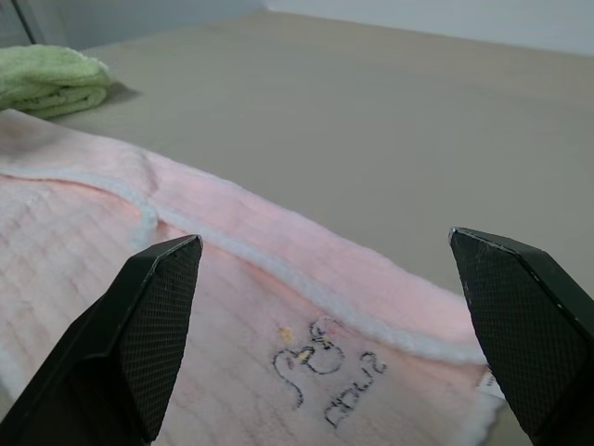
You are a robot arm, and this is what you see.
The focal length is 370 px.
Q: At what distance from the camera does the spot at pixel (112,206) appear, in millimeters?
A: 269 millimeters
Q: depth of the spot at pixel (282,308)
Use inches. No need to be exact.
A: 8 inches
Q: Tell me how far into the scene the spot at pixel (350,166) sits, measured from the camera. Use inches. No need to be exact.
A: 12 inches
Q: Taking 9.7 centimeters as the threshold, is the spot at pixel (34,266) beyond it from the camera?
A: Yep
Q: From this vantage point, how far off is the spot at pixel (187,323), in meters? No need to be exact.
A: 0.09 meters
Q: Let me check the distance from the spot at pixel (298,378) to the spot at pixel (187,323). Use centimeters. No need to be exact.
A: 9 centimeters
